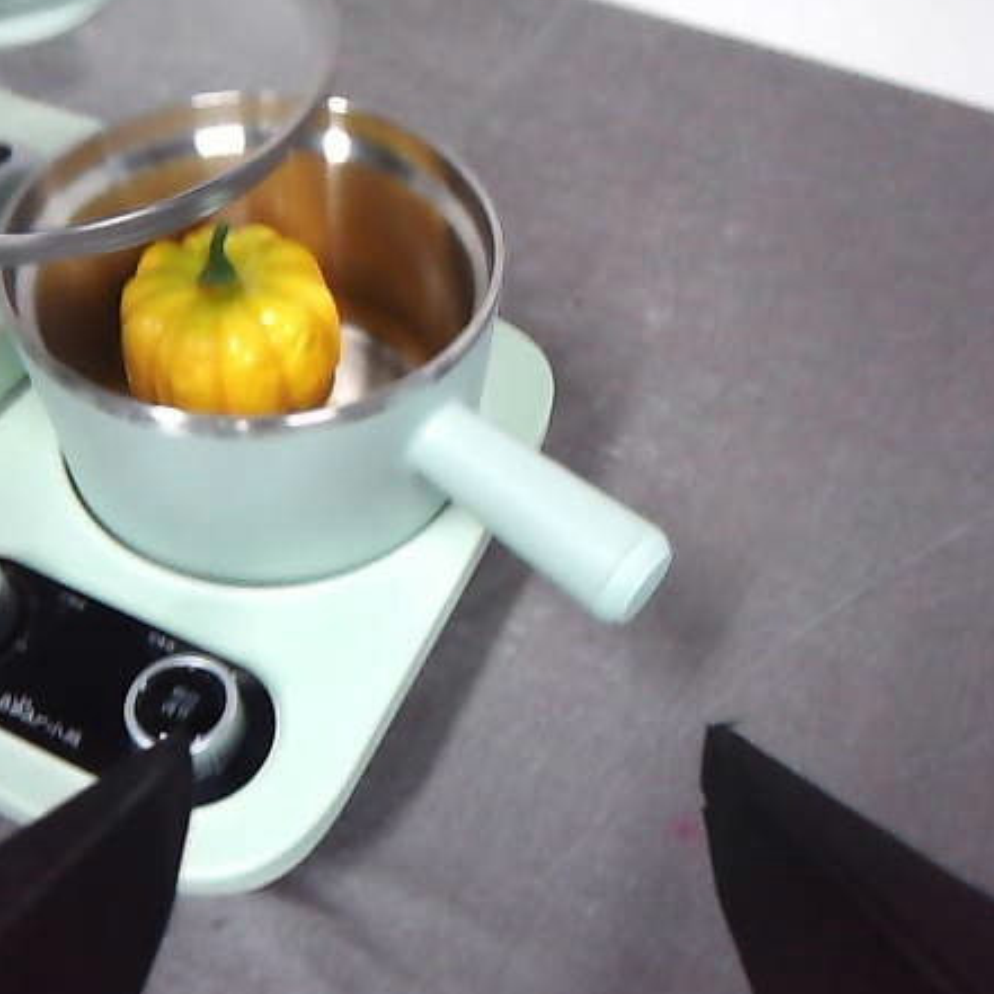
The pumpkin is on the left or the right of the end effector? left
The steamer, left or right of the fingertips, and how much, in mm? left: 53
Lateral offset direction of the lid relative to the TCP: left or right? left
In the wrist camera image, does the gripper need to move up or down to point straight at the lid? up
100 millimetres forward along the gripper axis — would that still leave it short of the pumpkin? Yes.
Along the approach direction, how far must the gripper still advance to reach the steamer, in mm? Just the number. 180
